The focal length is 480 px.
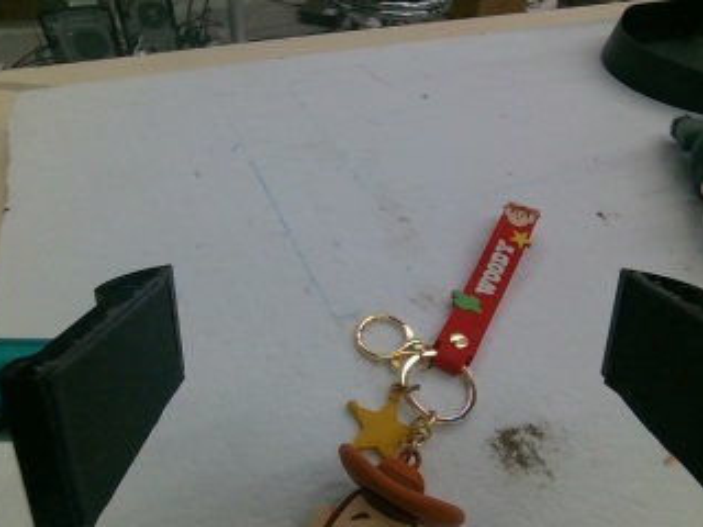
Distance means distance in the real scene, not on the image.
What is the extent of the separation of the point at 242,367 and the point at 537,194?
196 millimetres

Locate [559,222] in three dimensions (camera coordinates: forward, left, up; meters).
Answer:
(0.264, -0.114, 0.022)

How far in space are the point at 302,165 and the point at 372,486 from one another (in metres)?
0.194

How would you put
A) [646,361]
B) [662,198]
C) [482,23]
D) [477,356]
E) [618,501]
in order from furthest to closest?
[482,23] → [662,198] → [477,356] → [618,501] → [646,361]

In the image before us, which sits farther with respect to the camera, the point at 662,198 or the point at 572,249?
the point at 662,198

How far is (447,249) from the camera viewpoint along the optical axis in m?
0.243

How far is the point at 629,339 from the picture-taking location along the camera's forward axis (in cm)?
9.1

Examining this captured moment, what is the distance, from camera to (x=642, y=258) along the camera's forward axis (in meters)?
0.249

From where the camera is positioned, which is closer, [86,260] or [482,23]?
[86,260]

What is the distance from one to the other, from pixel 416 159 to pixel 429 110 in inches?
2.52

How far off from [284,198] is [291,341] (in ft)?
0.308

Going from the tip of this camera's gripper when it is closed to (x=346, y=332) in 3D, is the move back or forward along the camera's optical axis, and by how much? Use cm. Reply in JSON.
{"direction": "forward", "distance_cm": 9.0}

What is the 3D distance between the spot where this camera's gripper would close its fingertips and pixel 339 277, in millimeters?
112

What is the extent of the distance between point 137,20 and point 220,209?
56.32 inches

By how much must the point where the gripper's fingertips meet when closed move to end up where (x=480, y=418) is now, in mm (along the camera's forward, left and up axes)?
(67, -41, -51)

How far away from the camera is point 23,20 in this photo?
1.759 metres

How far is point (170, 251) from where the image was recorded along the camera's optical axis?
229 mm

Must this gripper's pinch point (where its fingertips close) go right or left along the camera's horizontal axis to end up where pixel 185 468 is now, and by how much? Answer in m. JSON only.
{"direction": "left", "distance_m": 0.064}

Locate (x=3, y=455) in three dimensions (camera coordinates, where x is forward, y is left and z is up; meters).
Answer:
(0.161, 0.120, -0.066)

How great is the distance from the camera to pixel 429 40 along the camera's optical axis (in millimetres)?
432

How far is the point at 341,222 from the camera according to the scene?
25.2cm

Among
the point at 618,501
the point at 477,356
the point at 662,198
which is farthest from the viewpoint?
the point at 662,198

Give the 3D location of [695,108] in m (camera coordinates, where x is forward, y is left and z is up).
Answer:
(0.365, -0.262, 0.118)

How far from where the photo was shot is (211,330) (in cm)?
19.9

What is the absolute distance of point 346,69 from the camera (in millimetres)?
379

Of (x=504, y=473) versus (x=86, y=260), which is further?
(x=86, y=260)

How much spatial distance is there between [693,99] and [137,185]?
0.398 metres
